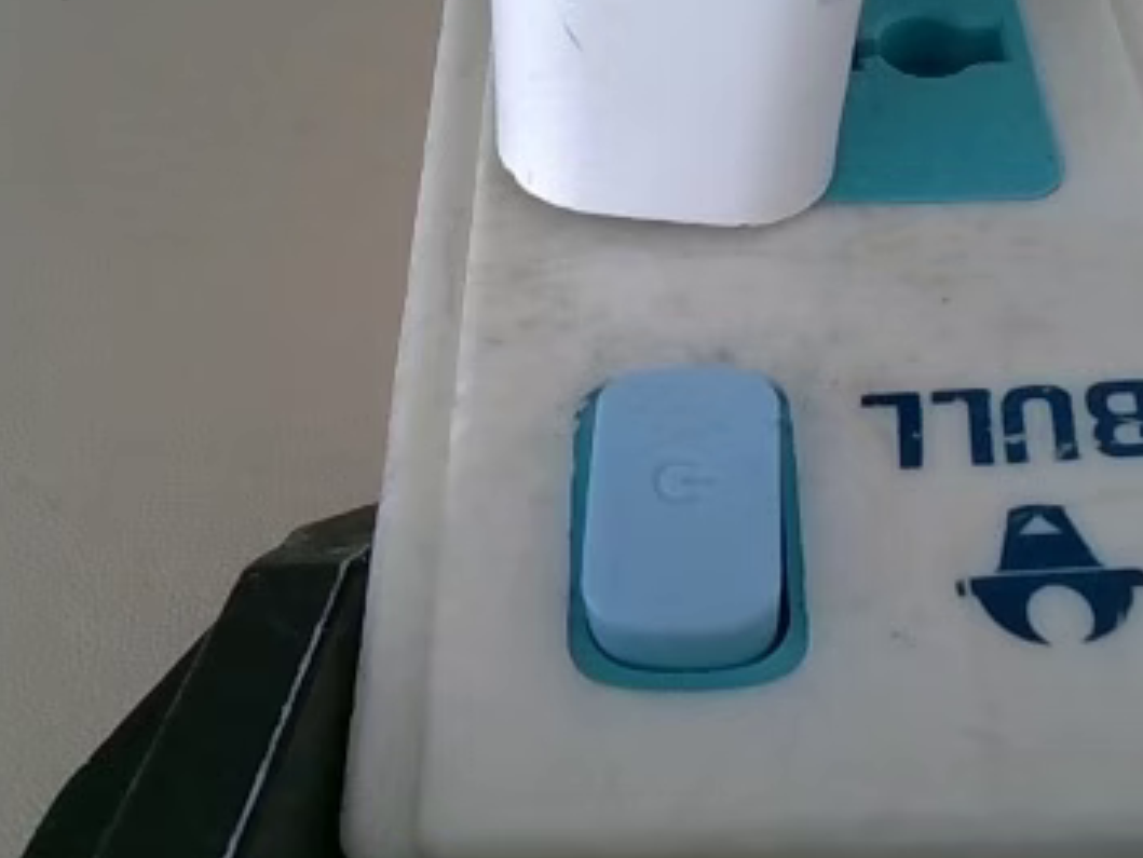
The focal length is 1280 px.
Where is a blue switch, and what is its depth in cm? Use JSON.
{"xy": [681, 552], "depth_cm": 7.1}
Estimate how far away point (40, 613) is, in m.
0.111
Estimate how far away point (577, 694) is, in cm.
6.9
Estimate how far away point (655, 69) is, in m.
0.080
